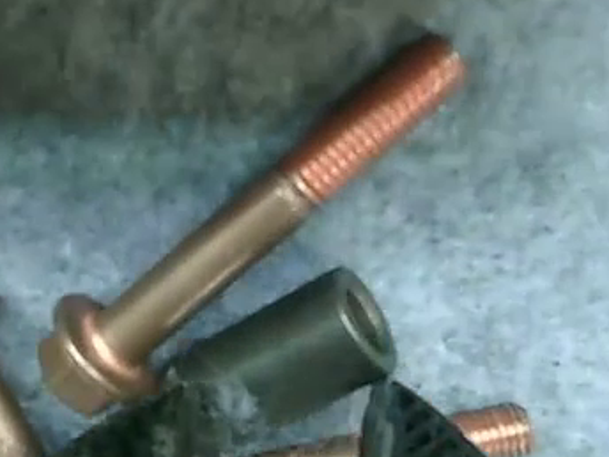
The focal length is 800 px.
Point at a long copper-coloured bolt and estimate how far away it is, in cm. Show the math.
Pixel: (98, 346)
Edge pixels: (49, 387), (441, 102)
Size in pixels = sqrt((441 - 49)^2 + (387 - 102)^2) = 485 px
Physical size: about 6.7 cm
Distance from the camera = focal length * physical size / size in pixels = 800 * 6.7 / 485 = 11.1 cm
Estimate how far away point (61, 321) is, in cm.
11.5
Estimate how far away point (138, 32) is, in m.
0.10
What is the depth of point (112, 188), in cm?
11.3
